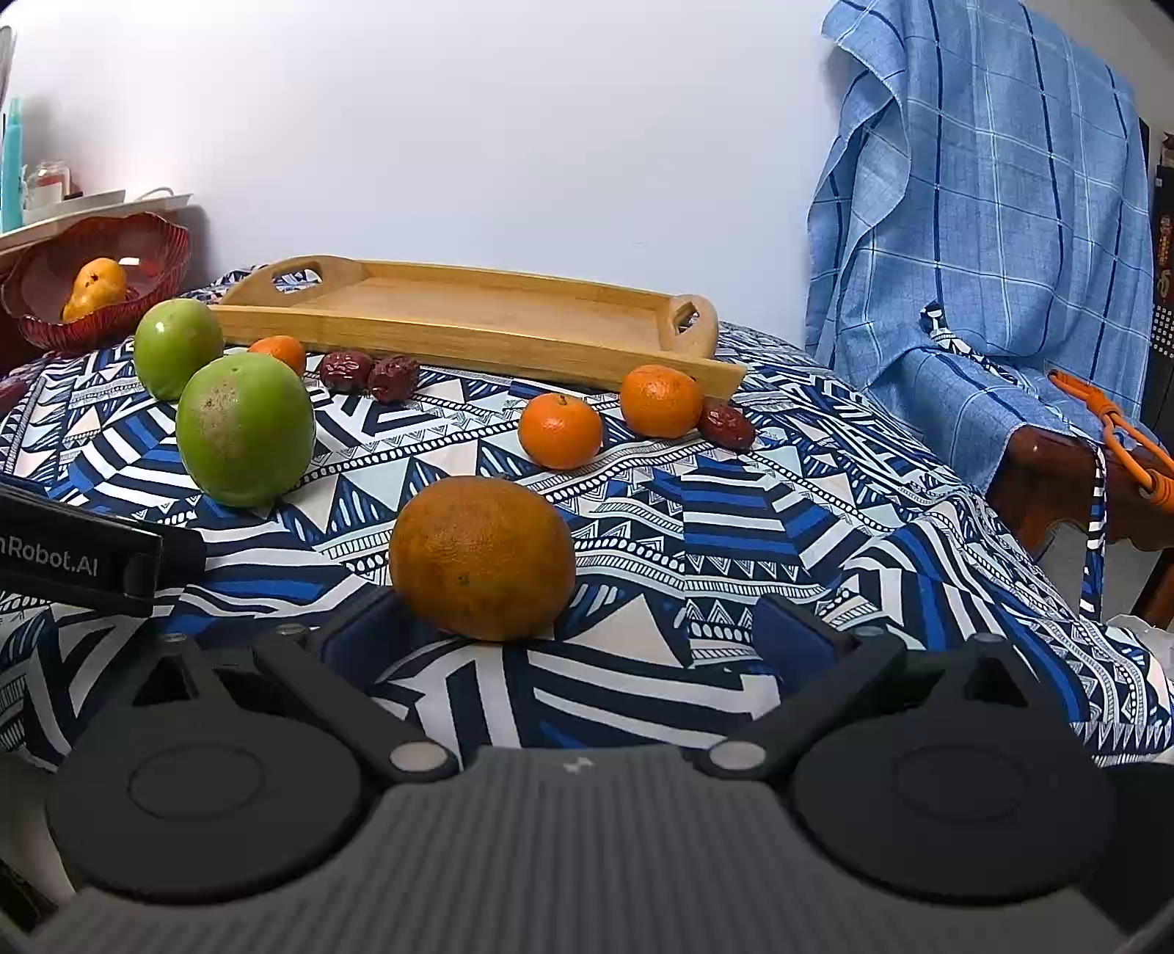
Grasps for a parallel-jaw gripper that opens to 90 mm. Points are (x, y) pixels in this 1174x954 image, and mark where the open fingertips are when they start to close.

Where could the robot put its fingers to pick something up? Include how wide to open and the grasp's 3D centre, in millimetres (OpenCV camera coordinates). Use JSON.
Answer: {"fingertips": [[492, 439], [621, 467]], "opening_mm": 57, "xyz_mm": [-11, -6, 230]}

